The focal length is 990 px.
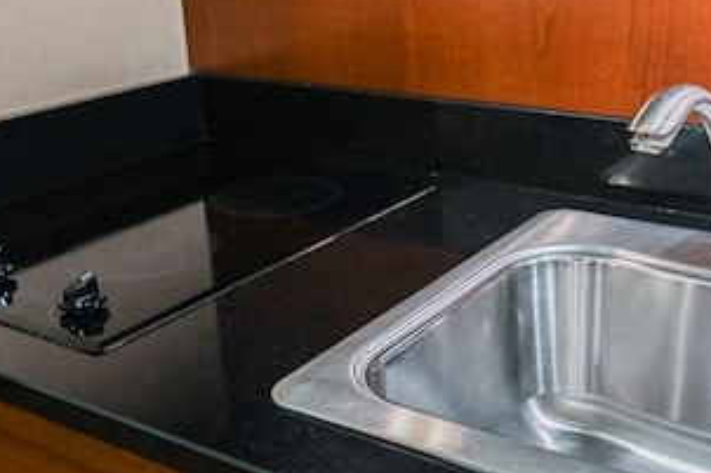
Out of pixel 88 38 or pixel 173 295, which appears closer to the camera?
pixel 173 295

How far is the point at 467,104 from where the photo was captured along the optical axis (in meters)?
1.27

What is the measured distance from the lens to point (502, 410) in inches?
40.7

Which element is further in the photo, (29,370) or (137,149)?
(137,149)

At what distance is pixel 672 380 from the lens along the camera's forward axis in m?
1.01

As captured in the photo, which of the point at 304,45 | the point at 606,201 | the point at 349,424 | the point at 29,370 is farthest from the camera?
the point at 304,45

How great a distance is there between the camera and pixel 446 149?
4.29ft

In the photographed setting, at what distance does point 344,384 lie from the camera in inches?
31.5

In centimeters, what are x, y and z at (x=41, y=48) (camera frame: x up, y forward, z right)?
(26, 138, -42)

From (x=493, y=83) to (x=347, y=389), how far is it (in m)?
0.58

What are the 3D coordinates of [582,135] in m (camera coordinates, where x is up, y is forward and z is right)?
(0.12, 1.17, 0.28)

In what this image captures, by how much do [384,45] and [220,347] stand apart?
0.58 m

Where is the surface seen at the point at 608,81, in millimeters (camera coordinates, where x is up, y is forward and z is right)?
(186, 1147, 302)

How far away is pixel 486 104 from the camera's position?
125cm

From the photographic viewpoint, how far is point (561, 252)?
3.44 feet

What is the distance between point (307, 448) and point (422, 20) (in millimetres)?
715

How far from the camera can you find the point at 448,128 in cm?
129

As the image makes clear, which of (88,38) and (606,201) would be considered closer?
(606,201)

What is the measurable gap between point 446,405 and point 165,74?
0.81m

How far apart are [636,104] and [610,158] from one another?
72 millimetres

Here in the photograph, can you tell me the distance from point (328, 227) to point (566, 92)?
0.33 m

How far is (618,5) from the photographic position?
1113 millimetres

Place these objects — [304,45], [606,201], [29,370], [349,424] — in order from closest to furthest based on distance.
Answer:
[349,424] < [29,370] < [606,201] < [304,45]
